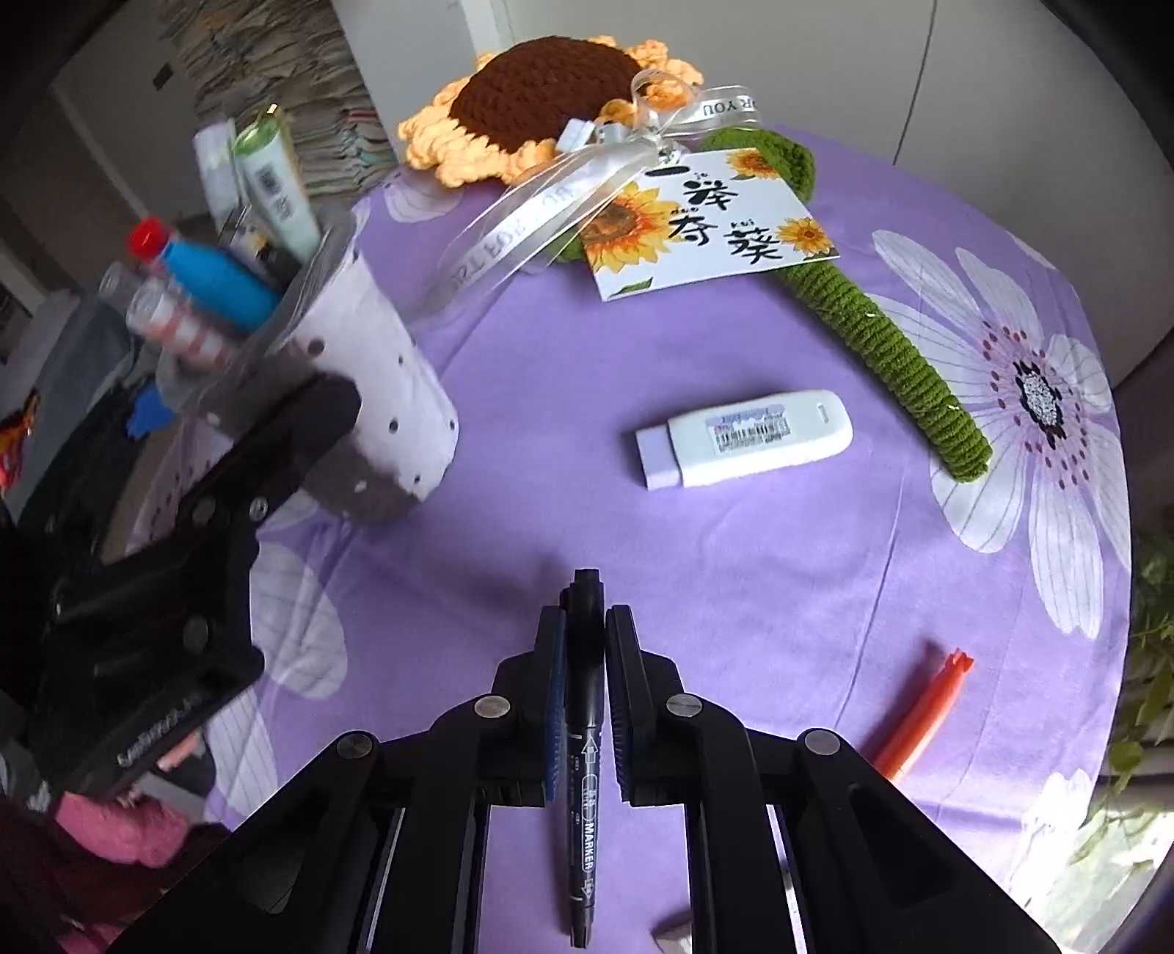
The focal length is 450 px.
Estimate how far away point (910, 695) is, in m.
0.120
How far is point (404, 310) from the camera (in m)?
0.202
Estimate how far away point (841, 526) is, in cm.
14.4
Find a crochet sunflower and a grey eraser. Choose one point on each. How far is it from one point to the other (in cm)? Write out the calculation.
Crochet sunflower: at (495, 124), depth ≈ 19.3 cm
Grey eraser: at (654, 445), depth ≈ 15.0 cm
Gap in the image plane ≈ 21.5 cm
Depth gap = 19.3 − 15.0 = 4.3 cm
Distance = √(gap in the image plane² + depth gap²) = √(21.5² + 4.3²) = 21.9 cm
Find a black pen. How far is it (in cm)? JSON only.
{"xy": [580, 601], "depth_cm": 12.0}
